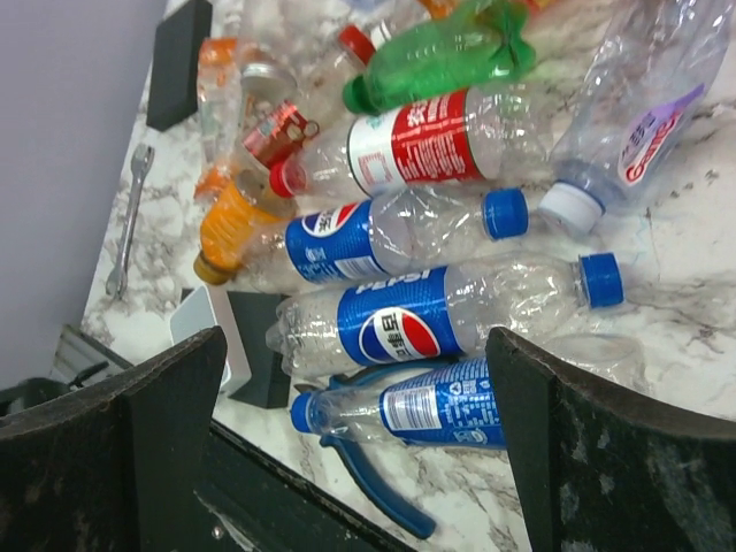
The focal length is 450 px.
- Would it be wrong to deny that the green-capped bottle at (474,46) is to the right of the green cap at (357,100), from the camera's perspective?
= yes
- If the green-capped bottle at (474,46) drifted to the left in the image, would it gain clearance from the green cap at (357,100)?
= no
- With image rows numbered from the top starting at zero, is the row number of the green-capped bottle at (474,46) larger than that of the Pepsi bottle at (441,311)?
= no
